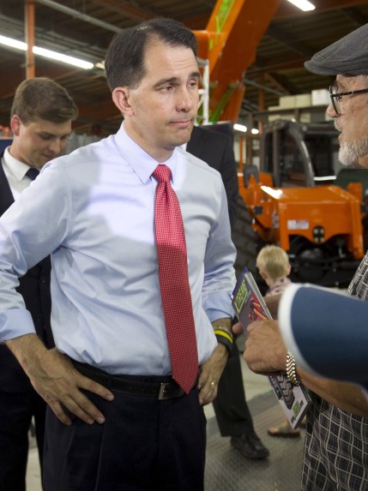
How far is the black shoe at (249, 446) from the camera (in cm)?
383.6
